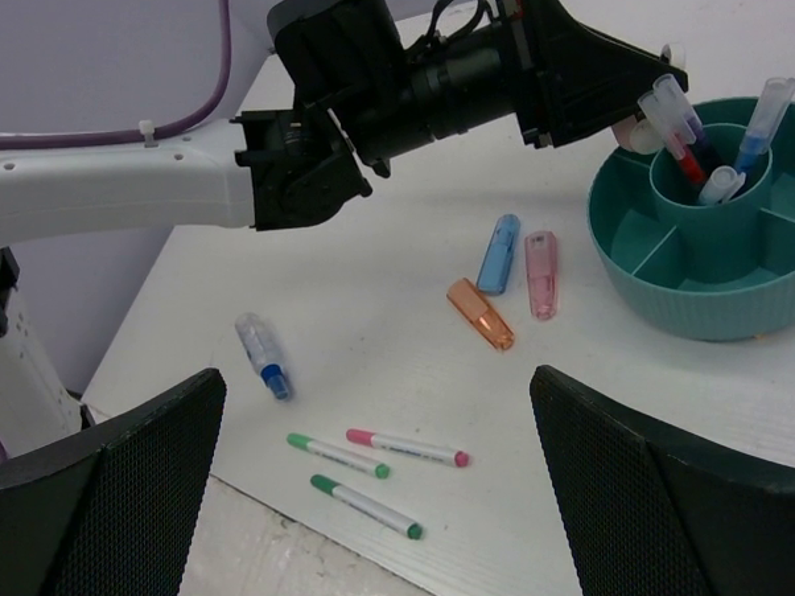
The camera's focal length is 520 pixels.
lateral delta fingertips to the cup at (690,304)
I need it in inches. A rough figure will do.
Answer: right by 7 in
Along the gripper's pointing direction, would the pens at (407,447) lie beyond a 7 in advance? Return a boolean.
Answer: false
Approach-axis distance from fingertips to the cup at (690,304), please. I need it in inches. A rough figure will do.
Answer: roughly 5 in
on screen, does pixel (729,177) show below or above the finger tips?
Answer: above
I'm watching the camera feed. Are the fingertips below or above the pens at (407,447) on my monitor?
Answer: above
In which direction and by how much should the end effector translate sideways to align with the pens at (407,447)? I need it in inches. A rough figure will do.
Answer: right by 1 in
